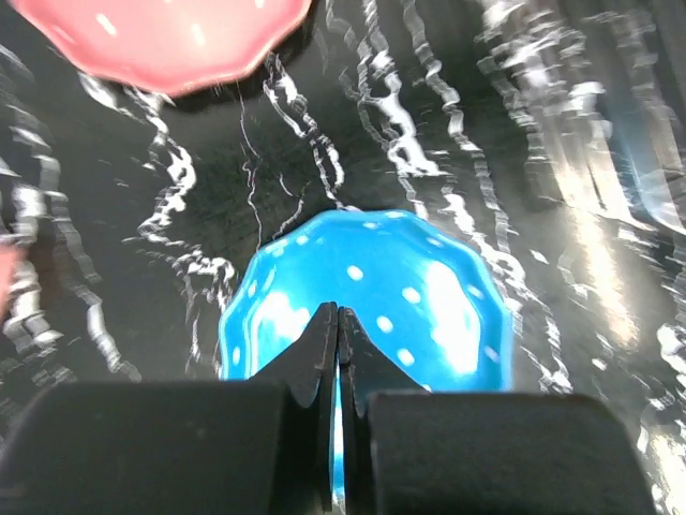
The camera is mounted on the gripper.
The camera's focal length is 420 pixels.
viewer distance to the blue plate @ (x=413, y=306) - 292 millimetres.
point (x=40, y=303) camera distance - 289 millimetres.
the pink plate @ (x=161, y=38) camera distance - 268 millimetres.
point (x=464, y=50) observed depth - 285 millimetres.
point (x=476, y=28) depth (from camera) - 283 millimetres.
